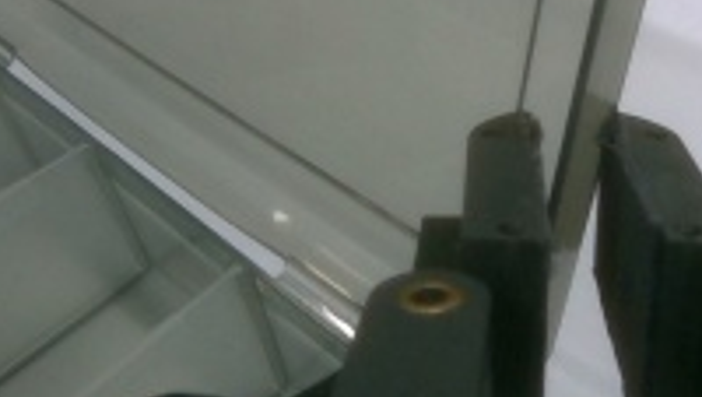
Question: What is the true 3D distance from the surface at (521, 159) to the surface at (85, 180)?
Answer: about 110 millimetres

Question: Depth-wise, the surface at (85, 180) or the surface at (296, 96): which comes first?
Answer: the surface at (296, 96)

Question: What distance is the surface at (300, 314) from the camera at?
Answer: about 118 millimetres

Question: whats closer to the camera the surface at (661, 57) or the surface at (521, 159)
Answer: the surface at (521, 159)

Question: What distance separates the surface at (658, 395) from the camera?
Answer: about 71 millimetres

Question: how far away is the surface at (96, 332) from the surface at (296, 96)
Answer: about 82 millimetres

